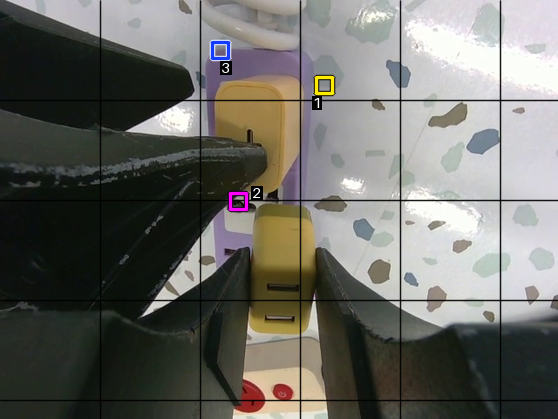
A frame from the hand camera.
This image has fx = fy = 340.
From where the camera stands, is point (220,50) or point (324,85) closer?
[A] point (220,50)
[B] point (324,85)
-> A
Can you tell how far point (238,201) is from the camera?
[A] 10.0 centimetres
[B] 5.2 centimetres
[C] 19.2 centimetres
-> C
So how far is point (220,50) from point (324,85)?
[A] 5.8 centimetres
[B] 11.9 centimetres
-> A
